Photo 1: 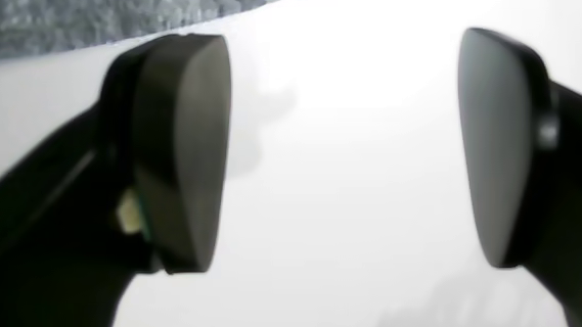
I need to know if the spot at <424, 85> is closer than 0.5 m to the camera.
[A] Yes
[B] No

A

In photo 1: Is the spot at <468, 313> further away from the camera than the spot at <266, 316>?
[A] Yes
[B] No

A

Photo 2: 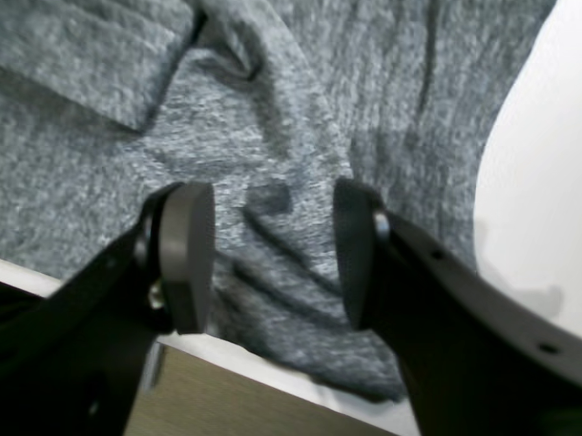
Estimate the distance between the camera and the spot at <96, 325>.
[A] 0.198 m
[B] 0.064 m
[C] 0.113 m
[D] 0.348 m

B

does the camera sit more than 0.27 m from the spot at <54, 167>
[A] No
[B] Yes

A

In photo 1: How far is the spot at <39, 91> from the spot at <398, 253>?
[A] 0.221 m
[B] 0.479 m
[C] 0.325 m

A

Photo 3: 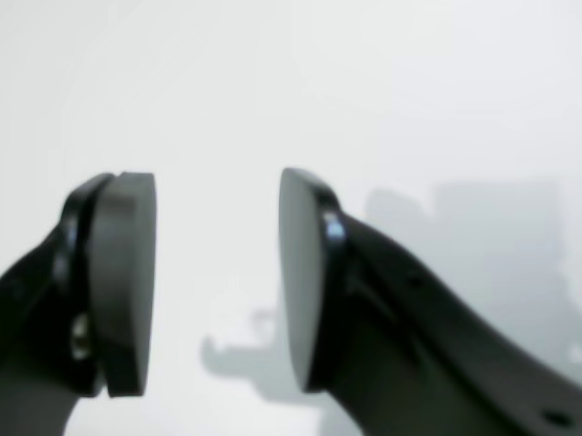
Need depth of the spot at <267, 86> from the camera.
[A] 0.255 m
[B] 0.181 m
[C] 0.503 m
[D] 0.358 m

A

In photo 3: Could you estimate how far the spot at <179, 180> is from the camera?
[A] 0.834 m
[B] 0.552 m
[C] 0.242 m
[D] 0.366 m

C

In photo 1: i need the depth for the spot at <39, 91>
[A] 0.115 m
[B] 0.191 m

B

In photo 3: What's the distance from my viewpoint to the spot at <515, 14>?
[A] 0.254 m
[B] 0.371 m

A

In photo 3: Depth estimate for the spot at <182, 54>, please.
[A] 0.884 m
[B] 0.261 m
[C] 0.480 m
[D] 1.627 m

B

